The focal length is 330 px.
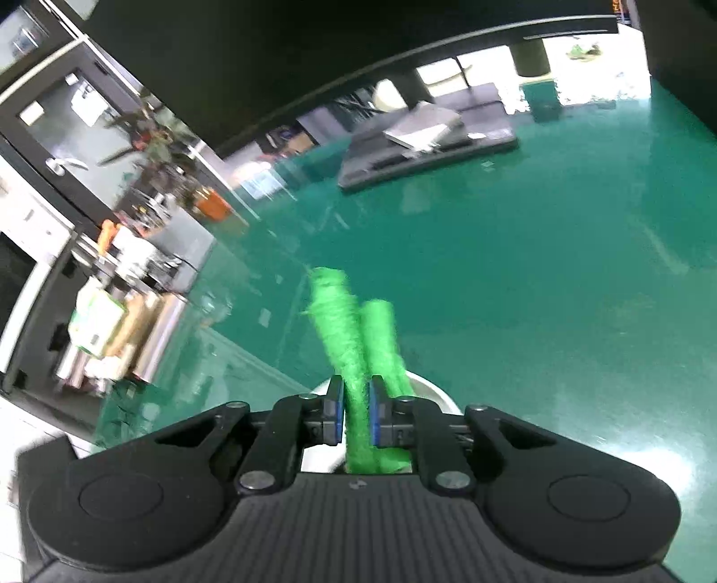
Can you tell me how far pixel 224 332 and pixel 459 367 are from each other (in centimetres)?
28.7

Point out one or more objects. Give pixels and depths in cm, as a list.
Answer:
- cluttered shelf (112, 323): 42.6 cm
- cloth (341, 323): 15.4 cm

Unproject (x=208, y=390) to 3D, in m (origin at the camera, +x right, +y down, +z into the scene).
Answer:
(-0.169, 0.097, 0.348)

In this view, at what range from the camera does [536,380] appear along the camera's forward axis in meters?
0.184

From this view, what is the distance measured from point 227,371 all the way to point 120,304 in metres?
0.267

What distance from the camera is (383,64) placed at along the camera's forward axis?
0.284 metres

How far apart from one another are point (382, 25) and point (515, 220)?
0.231 m

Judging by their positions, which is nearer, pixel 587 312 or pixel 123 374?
pixel 587 312

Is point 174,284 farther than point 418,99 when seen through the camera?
Yes

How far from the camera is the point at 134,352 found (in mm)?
415

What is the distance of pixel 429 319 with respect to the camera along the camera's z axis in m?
0.251

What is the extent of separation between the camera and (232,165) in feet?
5.184

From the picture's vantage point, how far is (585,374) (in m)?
0.167

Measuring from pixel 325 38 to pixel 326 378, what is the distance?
0.337 metres

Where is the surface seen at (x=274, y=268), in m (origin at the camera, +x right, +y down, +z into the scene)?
(-0.100, -0.045, 0.401)

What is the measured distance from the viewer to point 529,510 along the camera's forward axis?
43mm

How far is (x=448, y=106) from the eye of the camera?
37.4cm

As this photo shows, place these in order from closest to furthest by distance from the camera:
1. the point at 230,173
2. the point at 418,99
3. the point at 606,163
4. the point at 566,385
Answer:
the point at 566,385 < the point at 606,163 < the point at 418,99 < the point at 230,173
